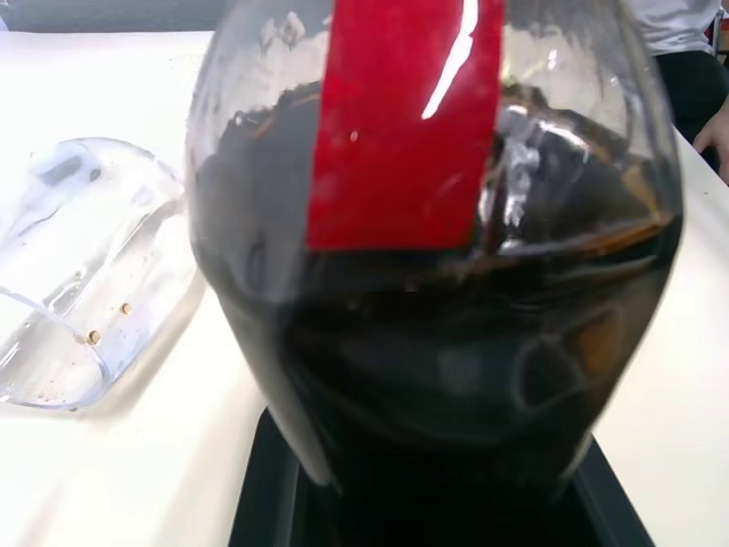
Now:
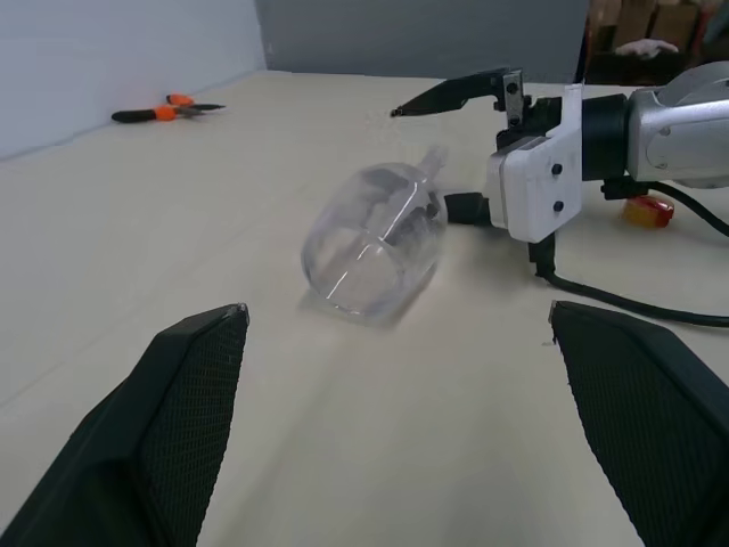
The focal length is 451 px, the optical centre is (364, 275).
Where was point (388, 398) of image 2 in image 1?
out of view
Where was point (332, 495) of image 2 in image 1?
out of view
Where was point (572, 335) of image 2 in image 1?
on the gripper
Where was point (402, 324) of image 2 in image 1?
[144, 408]
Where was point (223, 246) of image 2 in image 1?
out of view
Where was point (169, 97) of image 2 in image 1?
out of view
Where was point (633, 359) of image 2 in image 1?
on the gripper
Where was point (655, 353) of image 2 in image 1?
on the gripper
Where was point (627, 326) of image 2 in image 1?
on the gripper
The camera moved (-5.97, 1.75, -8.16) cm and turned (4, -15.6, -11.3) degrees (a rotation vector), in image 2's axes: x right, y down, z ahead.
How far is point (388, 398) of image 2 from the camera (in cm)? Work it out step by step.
In image 1: out of view, so can't triangulate
Estimated depth ≈ 20.1 cm
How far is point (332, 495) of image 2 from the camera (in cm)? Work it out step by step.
In image 1: out of view, so can't triangulate
Estimated depth ≈ 16.5 cm
